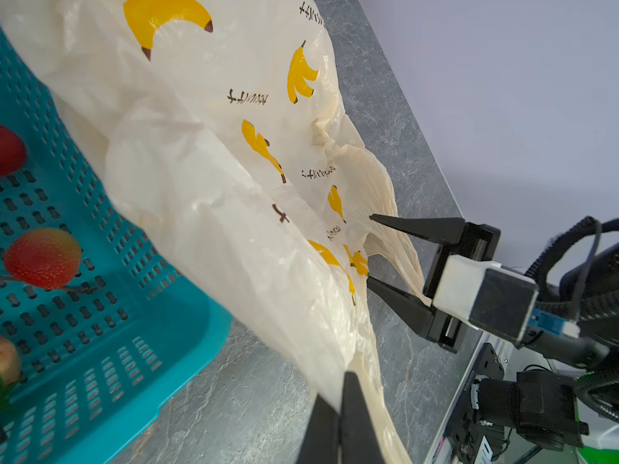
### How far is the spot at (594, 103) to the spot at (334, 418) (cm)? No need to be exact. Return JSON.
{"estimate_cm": 64}

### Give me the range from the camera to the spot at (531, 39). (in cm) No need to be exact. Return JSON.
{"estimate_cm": 45}

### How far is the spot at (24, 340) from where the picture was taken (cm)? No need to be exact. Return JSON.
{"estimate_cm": 21}

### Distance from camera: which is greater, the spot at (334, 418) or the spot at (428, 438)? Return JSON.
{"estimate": "spot at (428, 438)"}

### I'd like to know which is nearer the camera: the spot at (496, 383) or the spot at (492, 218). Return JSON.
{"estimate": "spot at (496, 383)"}

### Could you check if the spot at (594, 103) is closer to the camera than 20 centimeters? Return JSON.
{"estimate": false}

